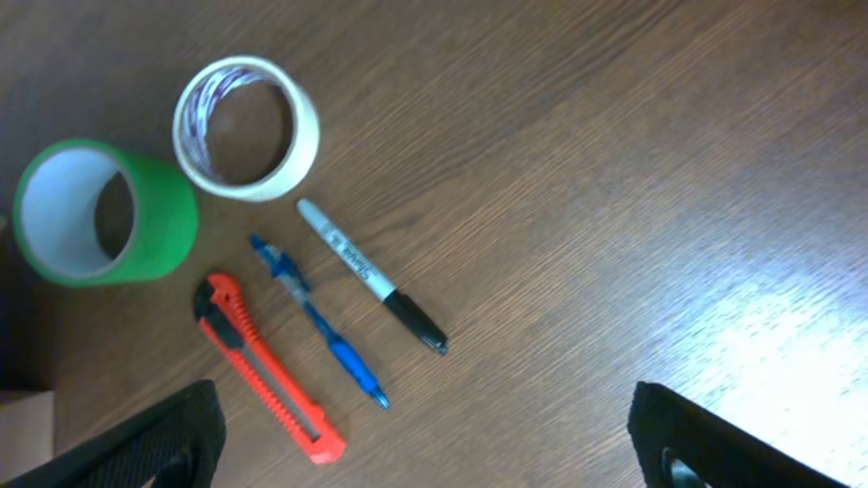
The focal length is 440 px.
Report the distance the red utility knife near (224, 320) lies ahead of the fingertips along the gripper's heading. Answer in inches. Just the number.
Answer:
6.8
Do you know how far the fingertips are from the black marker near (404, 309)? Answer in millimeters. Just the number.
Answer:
186
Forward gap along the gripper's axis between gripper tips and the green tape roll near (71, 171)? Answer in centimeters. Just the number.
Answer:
20.2
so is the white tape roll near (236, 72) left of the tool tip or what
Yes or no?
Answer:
yes
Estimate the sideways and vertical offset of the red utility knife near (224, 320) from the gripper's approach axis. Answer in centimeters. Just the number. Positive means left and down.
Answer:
13.8, 9.8
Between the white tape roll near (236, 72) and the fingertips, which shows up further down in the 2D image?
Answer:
the fingertips
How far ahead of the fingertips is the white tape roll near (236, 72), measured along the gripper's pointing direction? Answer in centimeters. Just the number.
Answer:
23.8
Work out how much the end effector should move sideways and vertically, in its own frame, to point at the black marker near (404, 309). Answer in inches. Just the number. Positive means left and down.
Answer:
0.7, 3.3
